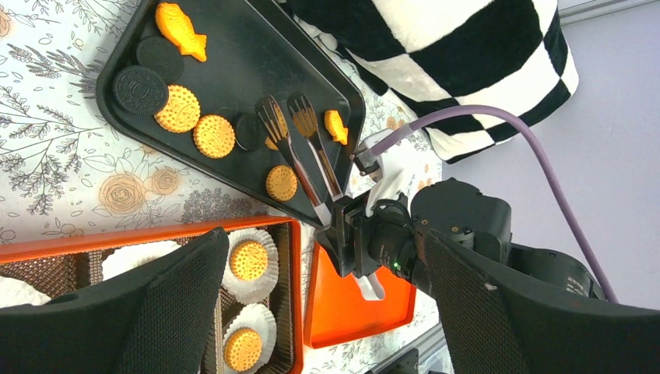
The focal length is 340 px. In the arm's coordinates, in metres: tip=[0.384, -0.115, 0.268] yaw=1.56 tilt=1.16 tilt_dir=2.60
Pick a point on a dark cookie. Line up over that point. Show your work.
Dark cookie: pixel (141, 91)
Going straight down, the gripper lands at: (125, 215)
Gap right in the image ~ 0.002 m
Gap up in the image ~ 0.116 m
Image right, in the arm's axes = (cos(yaw), sin(yaw)) = (cos(1.56), sin(1.56)) = (0.011, 1.000)
Image up, in the arm's axes = (-sin(yaw), cos(yaw)) = (-1.000, 0.011)
Move = gap right * image right + gap up * image up = 0.002 * (0.011, 1.000) + 0.116 * (-1.000, 0.011) = (-0.116, 0.003) m
New position = tip + move = (0.384, -0.115) + (-0.116, 0.003) = (0.268, -0.112) m
Distance to move = sqrt((-0.116)**2 + 0.003**2) = 0.116 m
Lined up before the move (within 0.02 m)? 0.116 >= 0.02, so no
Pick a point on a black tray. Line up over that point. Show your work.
Black tray: pixel (267, 60)
Going straight down, the gripper lands at: (125, 215)
Gap right in the image ~ 0.159 m
Gap up in the image ~ 0.200 m
Image right, in the arm's axes = (cos(yaw), sin(yaw)) = (cos(1.56), sin(1.56)) = (0.011, 1.000)
Image up, in the arm's axes = (-sin(yaw), cos(yaw)) = (-1.000, 0.011)
Move = gap right * image right + gap up * image up = 0.159 * (0.011, 1.000) + 0.200 * (-1.000, 0.011) = (-0.198, 0.161) m
New position = tip + move = (0.384, -0.115) + (-0.198, 0.161) = (0.186, 0.046) m
Distance to move = sqrt((-0.198)**2 + 0.161**2) = 0.255 m
Lined up before the move (within 0.02 m)? 0.255 >= 0.02, so no
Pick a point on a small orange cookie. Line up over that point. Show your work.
Small orange cookie: pixel (241, 350)
Going straight down, the gripper lands at: (125, 215)
Gap right in the image ~ 0.124 m
Gap up in the image ~ -0.163 m
Image right, in the arm's axes = (cos(yaw), sin(yaw)) = (cos(1.56), sin(1.56)) = (0.011, 1.000)
Image up, in the arm's axes = (-sin(yaw), cos(yaw)) = (-1.000, 0.011)
Move = gap right * image right + gap up * image up = 0.124 * (0.011, 1.000) + (-0.163) * (-1.000, 0.011) = (0.164, 0.122) m
New position = tip + move = (0.384, -0.115) + (0.164, 0.122) = (0.548, 0.007) m
Distance to move = sqrt(0.164**2 + 0.122**2) = 0.204 m
Lined up before the move (within 0.02 m)? 0.204 >= 0.02, so no
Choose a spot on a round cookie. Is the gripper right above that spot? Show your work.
Round cookie: pixel (214, 135)
Going straight down, the gripper lands at: (125, 215)
Gap right in the image ~ 0.082 m
Gap up in the image ~ 0.088 m
Image right, in the arm's axes = (cos(yaw), sin(yaw)) = (cos(1.56), sin(1.56)) = (0.011, 1.000)
Image up, in the arm's axes = (-sin(yaw), cos(yaw)) = (-1.000, 0.011)
Move = gap right * image right + gap up * image up = 0.082 * (0.011, 1.000) + 0.088 * (-1.000, 0.011) = (-0.087, 0.083) m
New position = tip + move = (0.384, -0.115) + (-0.087, 0.083) = (0.297, -0.032) m
Distance to move = sqrt((-0.087)**2 + 0.083**2) = 0.120 m
Lined up (within 0.02 m)? 0.120 >= 0.02, so no
